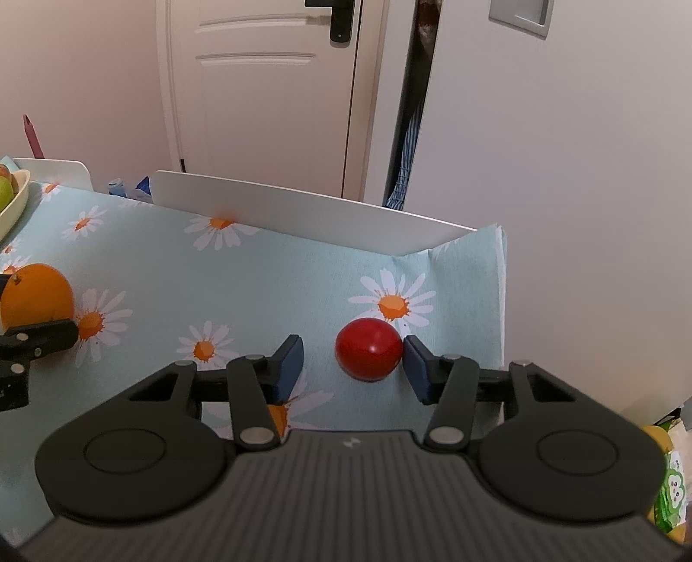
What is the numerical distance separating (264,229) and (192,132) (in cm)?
124.0

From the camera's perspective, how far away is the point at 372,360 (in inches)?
5.85

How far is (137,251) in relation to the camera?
210mm

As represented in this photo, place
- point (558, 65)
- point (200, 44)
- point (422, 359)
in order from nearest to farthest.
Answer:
point (422, 359) < point (558, 65) < point (200, 44)

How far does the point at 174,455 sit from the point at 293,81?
1142mm

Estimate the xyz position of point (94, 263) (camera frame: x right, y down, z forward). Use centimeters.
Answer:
(-20.1, -0.3, 19.6)

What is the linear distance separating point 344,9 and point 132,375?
1.04 metres

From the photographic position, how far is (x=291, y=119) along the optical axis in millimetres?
1058

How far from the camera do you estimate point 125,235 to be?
8.67 inches

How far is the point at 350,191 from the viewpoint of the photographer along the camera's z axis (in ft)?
3.97

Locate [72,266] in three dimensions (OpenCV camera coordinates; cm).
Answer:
(-22.6, -0.1, 19.1)

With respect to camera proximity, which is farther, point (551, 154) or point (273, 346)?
point (551, 154)

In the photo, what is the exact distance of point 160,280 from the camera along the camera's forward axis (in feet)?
0.64

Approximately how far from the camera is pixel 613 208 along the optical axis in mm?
223

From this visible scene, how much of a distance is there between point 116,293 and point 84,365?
0.193 feet

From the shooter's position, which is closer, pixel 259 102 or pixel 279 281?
pixel 279 281

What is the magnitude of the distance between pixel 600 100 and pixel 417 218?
186 millimetres

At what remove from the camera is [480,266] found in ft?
0.53

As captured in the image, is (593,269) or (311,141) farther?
(311,141)

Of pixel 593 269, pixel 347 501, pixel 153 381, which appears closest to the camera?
pixel 347 501

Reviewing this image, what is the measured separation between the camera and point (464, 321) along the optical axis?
0.504 ft

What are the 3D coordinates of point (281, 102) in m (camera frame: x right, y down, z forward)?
(-0.242, -0.582, 1.019)

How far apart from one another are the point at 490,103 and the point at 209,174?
4.430ft
